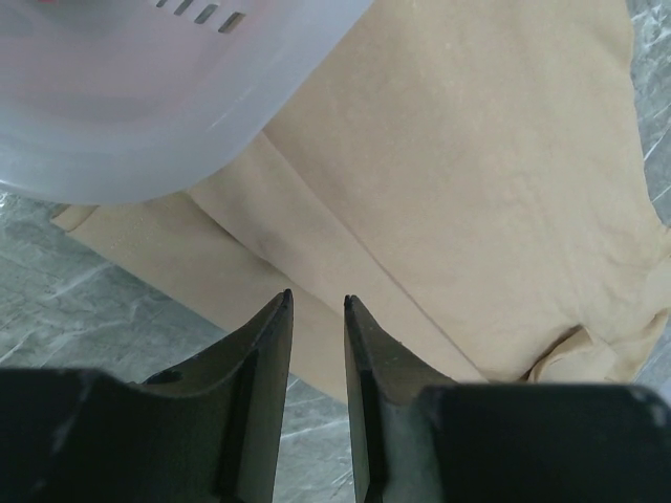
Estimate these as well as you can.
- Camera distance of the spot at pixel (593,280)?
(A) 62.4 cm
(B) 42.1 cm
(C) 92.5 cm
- B
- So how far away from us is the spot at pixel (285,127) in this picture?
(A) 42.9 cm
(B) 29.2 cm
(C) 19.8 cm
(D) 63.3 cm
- C
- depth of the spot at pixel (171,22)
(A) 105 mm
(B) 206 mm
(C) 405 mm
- A
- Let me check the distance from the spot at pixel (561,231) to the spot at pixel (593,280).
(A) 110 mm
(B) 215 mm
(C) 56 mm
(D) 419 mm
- A
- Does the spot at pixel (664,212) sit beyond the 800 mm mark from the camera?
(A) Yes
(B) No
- B
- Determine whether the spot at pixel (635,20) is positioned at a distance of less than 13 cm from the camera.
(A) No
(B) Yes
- A
